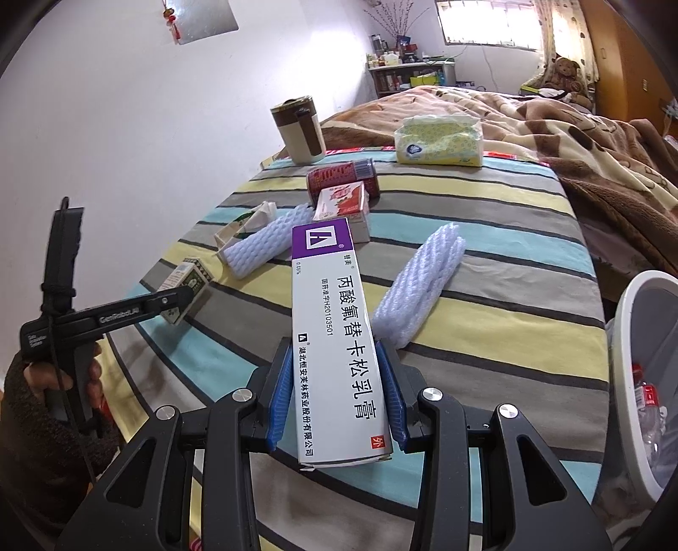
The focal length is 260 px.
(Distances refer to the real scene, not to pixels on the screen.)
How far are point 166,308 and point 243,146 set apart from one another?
133.9 cm

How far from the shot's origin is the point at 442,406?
6.9 centimetres

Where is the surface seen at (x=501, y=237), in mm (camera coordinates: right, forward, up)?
(163, 212, 43)

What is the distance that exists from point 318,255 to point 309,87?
73.15 inches

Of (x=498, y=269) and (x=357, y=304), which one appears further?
(x=498, y=269)

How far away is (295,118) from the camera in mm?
403

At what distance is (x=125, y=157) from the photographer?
77.1 cm

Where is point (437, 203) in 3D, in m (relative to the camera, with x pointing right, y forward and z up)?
(0.122, 0.276, 0.090)

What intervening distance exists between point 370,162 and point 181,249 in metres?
0.326

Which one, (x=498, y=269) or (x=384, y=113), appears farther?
(x=384, y=113)

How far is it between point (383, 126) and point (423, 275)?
643mm

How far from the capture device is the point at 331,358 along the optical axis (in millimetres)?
102

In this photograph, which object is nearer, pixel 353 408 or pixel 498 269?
pixel 353 408

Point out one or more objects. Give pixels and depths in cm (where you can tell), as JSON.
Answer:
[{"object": "long purple box", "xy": [335, 331], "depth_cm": 11.0}, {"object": "bin", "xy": [632, 322]}, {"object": "bed", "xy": [509, 263], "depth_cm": 18.9}, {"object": "foam sleeve", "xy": [420, 288], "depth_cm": 16.3}]

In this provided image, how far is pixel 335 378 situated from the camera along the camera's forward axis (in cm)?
9.7

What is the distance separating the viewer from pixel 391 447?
0.077m

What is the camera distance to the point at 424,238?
0.240 meters

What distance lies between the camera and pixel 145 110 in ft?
2.473
